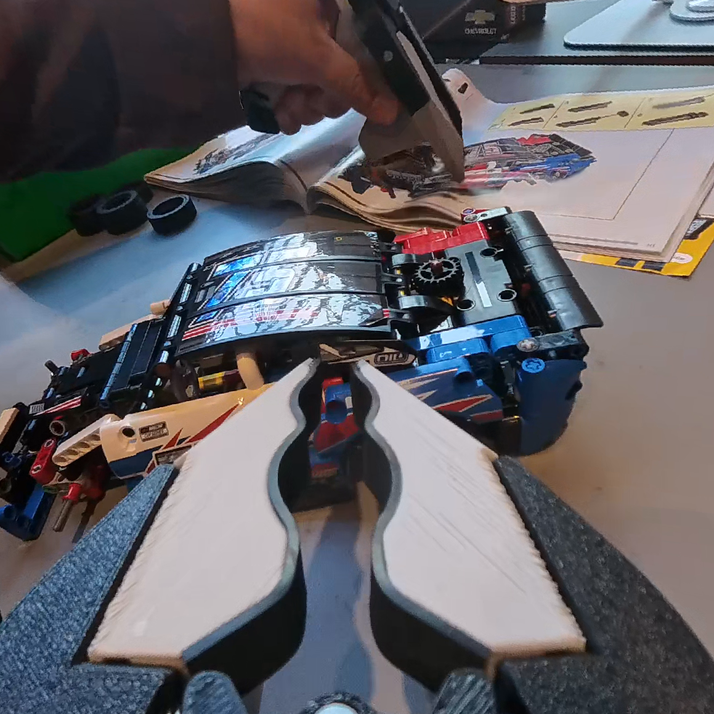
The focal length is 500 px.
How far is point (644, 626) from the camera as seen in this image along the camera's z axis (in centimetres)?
6.4

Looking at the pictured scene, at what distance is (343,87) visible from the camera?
34.3cm

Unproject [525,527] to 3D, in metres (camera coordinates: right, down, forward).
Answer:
(0.028, 0.029, 0.080)

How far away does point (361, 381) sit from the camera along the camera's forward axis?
125mm

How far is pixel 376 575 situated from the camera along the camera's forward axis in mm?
71

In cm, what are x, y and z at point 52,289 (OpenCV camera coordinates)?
(-26.6, -5.5, 43.5)

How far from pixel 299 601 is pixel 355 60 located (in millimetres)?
346

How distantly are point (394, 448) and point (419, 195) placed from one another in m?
0.296

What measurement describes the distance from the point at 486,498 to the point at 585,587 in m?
0.021

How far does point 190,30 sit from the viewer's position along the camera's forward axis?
0.320 meters

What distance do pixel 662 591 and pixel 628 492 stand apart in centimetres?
3.6

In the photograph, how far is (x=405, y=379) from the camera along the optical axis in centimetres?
18.2

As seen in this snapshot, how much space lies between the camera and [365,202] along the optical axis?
1.213 feet

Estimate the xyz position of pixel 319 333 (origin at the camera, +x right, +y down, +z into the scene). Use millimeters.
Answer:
(-14, -7, 185)

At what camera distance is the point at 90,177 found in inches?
20.62

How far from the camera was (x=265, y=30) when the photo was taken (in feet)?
1.078
